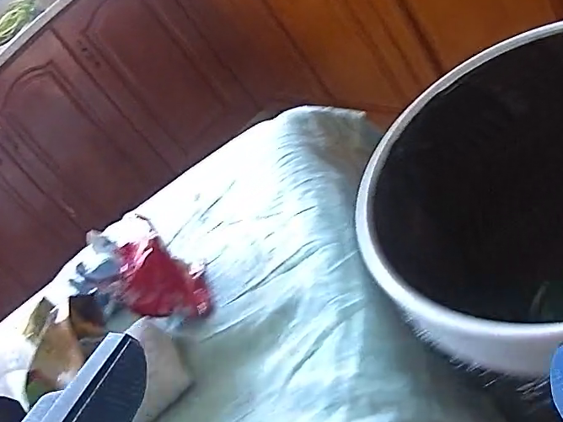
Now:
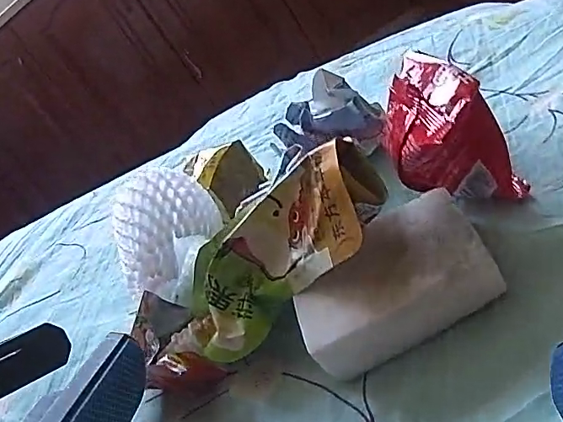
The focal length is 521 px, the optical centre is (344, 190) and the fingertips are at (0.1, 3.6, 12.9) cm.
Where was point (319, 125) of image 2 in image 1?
[92, 276]
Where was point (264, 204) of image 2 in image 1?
[41, 346]
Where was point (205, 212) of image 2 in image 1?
[24, 352]
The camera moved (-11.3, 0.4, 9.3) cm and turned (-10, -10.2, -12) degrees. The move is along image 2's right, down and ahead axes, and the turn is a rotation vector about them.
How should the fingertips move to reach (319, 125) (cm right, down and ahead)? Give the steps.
Match in image 1: (92, 276)
Lens distortion: too large to triangulate
Estimated depth ~ 29.8 cm
Right of the camera = (x - centre x) * depth / focal length = (319 - 344) * 29.8 / 521 = -1.4 cm
Down from the camera = (y - centre y) * depth / focal length = (125 - 190) * 29.8 / 521 = -3.7 cm
Offset = (right, down, depth) - fingertips = (-1.4, -3.7, 29.8) - (0.1, 3.6, 12.9) = (-1.5, -7.3, 16.9) cm
Between the fingers? no
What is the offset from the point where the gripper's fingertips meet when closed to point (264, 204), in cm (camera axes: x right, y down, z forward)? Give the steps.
Match in image 1: (41, 346)
Lens distortion: too large to triangulate
Estimated depth ~ 21.9 cm
Right of the camera = (x - centre x) * depth / focal length = (264 - 344) * 21.9 / 521 = -3.4 cm
Down from the camera = (y - centre y) * depth / focal length = (204 - 190) * 21.9 / 521 = 0.6 cm
Offset = (right, down, depth) - fingertips = (-3.4, 0.6, 21.9) - (0.1, 3.6, 12.9) = (-3.5, -3.0, 9.0) cm
Between the fingers? no
